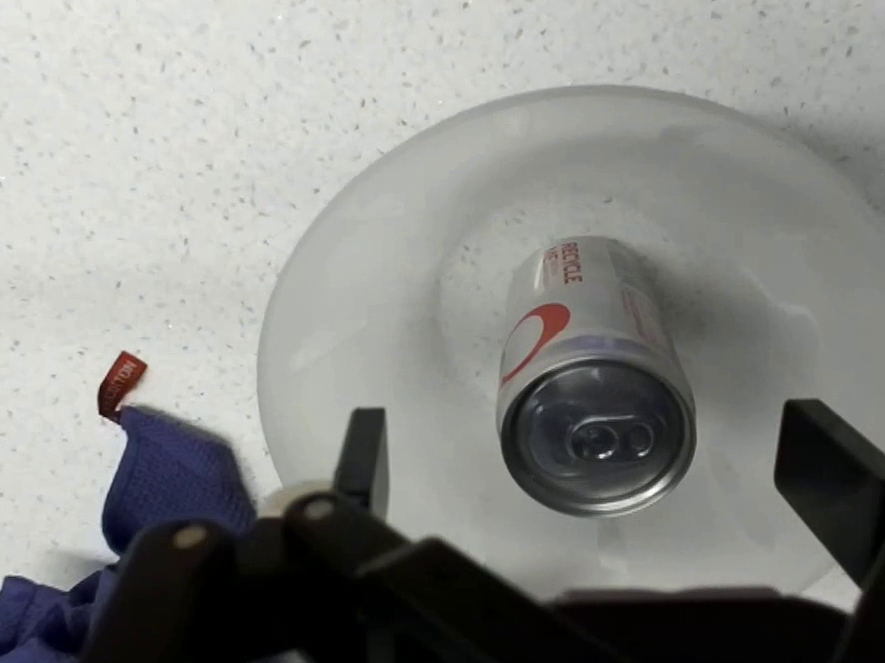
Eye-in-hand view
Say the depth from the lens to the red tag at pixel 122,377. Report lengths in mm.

I'd say 331 mm.

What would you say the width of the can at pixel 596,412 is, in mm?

It's about 53 mm across.

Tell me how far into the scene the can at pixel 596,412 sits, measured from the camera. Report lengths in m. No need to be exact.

Around 0.21 m.

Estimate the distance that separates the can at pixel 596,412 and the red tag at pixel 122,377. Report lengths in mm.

That's roughly 226 mm.

